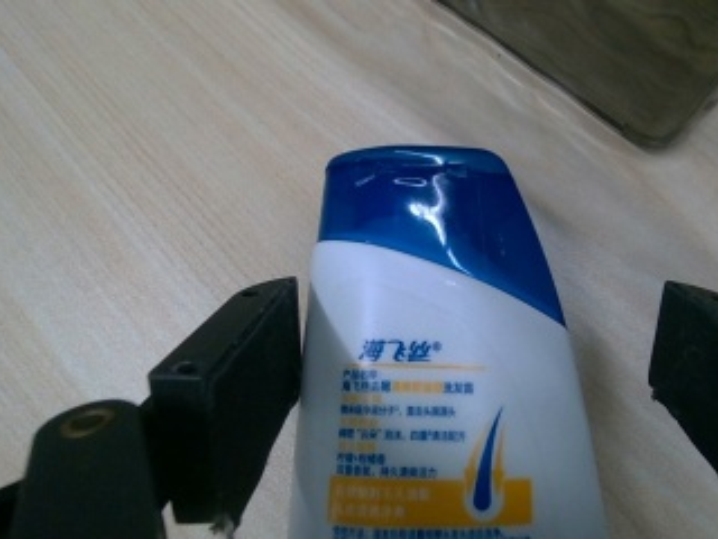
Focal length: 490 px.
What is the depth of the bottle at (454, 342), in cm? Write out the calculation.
Actual size ≈ 5.0 cm
Endpoints: (306, 342), (571, 342)
Size in the image = 571 − 306 = 265 px
Distance = focal length × actual size ÷ size in the image = 490 × 5.0 ÷ 265 = 9.2 cm
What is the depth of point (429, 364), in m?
0.09
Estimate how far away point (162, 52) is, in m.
0.15
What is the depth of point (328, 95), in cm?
14.3
